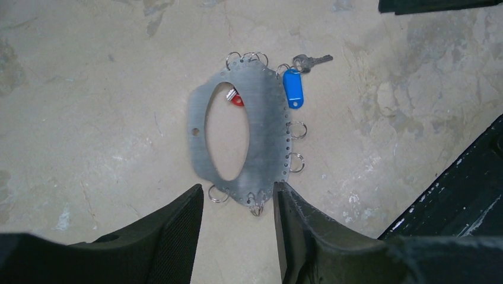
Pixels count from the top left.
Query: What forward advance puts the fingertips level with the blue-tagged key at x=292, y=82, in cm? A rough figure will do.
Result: 18 centimeters
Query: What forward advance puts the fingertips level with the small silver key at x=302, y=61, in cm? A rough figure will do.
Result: 21 centimeters
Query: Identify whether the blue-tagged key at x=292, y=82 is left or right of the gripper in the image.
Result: right
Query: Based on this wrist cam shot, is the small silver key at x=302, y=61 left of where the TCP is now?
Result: no
